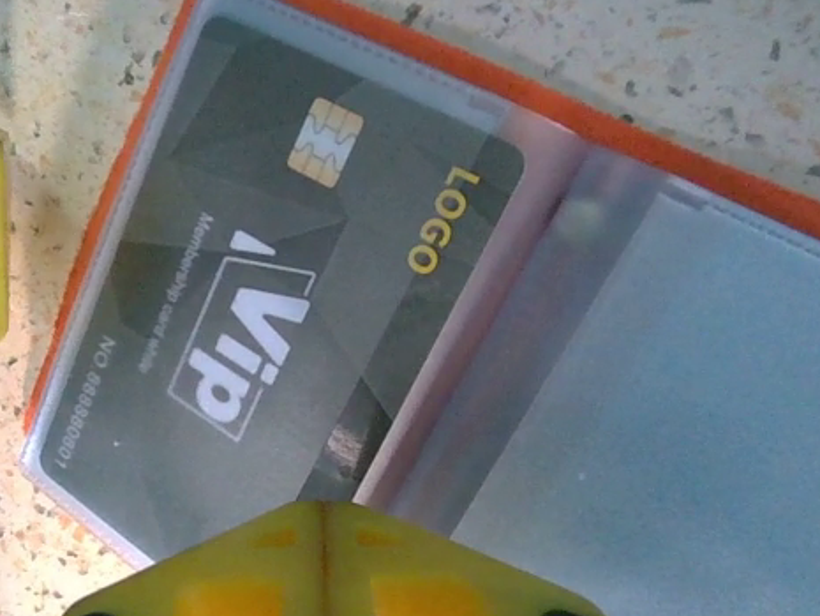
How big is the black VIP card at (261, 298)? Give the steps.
True size ≈ 9.2 cm
Endpoints: (136, 545), (372, 81)
Apparent size = √((372 − 136)² + (545 − 81)²) = 521 px
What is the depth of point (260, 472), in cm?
11.5
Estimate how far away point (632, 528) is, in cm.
9.3
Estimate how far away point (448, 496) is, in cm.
10.3
